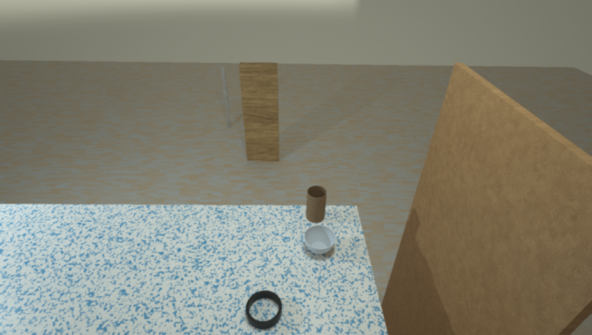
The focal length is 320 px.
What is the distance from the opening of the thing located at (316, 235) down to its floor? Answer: 1.9 inches
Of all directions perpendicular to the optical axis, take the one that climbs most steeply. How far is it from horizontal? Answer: 54 deg
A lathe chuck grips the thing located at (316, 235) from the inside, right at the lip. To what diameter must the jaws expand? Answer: 3.6 inches
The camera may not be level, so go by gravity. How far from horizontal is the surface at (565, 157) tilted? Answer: 90 deg
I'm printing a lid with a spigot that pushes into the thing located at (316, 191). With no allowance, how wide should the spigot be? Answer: 2.4 inches
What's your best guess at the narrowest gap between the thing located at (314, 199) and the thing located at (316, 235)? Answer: 2.3 inches
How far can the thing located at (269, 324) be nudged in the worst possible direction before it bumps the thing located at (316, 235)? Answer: 6.6 inches
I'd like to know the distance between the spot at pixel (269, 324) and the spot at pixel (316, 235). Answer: 12.5 inches
